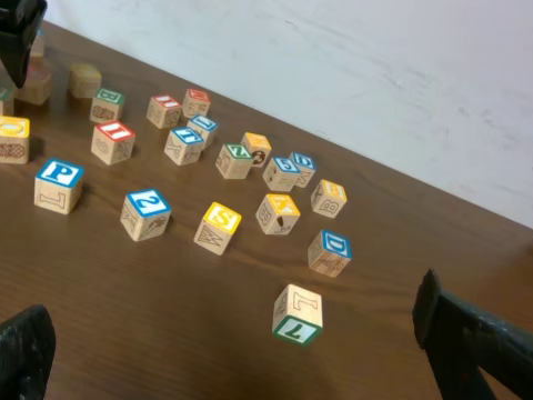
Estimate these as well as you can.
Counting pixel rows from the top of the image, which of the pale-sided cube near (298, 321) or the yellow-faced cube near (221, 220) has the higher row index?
the pale-sided cube
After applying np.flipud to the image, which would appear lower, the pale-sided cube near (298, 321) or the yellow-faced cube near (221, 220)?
the yellow-faced cube
